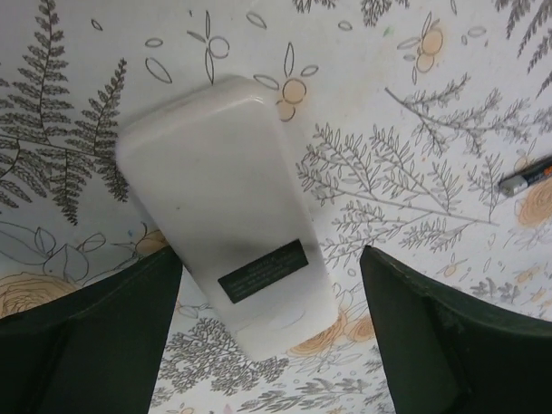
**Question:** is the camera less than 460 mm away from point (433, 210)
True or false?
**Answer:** true

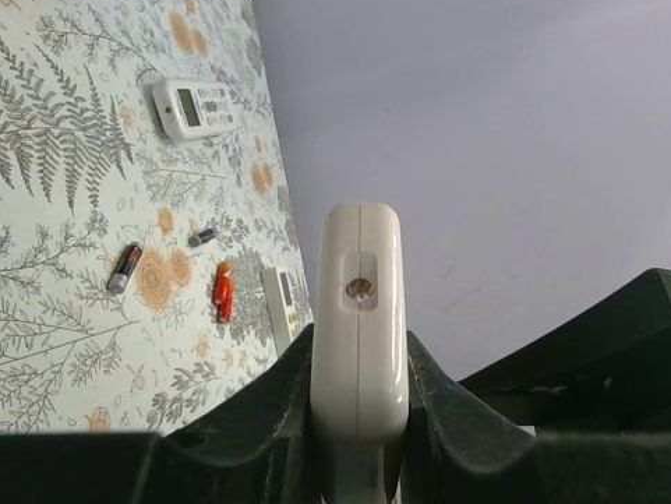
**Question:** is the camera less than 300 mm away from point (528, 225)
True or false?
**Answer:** false

